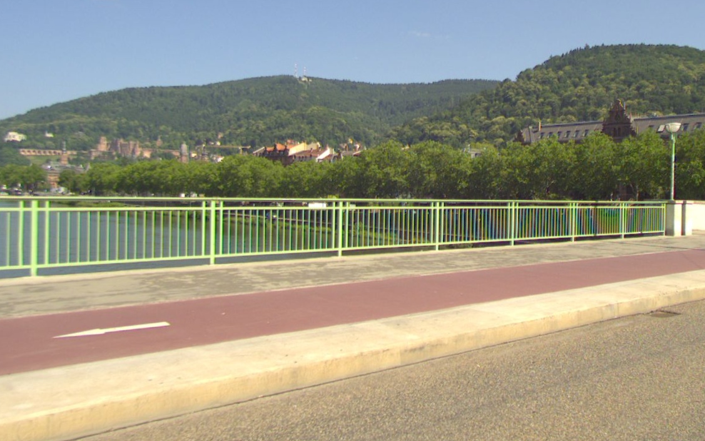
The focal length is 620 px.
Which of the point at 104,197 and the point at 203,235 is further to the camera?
the point at 203,235

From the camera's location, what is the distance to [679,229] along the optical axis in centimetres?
1933

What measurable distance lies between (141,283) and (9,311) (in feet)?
5.99

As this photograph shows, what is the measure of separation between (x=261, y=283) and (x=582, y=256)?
6852 mm

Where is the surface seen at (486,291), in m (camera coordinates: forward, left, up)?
(8.17, -1.79, -0.90)

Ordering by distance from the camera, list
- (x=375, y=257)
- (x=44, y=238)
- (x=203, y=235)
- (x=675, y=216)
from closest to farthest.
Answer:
1. (x=44, y=238)
2. (x=203, y=235)
3. (x=375, y=257)
4. (x=675, y=216)

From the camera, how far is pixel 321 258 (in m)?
11.1

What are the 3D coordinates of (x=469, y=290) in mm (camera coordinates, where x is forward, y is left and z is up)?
(8187, -1563, -898)

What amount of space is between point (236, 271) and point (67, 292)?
2.48 metres

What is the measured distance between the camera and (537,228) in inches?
592

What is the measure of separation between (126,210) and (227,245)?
1.63 meters

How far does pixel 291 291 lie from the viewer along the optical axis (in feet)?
25.9

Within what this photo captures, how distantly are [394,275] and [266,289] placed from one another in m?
2.13

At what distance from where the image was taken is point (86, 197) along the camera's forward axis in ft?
29.6

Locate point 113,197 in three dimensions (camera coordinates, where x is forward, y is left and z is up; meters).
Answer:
(9.24, 3.40, 0.32)

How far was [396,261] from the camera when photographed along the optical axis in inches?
430

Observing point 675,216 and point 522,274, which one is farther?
point 675,216

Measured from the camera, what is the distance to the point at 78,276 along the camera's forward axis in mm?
8834

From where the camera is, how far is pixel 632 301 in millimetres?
7888

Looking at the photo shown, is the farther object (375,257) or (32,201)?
(375,257)

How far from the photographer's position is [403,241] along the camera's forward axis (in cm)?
1250

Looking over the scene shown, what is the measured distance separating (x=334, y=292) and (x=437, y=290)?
1.38 m

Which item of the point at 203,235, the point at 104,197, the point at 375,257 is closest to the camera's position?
the point at 104,197
